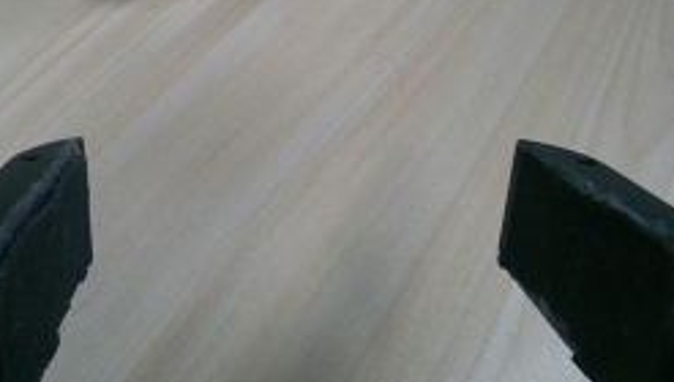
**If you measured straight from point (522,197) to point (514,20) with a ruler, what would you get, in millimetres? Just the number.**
129

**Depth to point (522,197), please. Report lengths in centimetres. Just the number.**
10

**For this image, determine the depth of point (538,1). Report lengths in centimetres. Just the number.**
22

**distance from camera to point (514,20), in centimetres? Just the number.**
21

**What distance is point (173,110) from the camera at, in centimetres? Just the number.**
16

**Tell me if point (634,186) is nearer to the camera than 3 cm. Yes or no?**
No

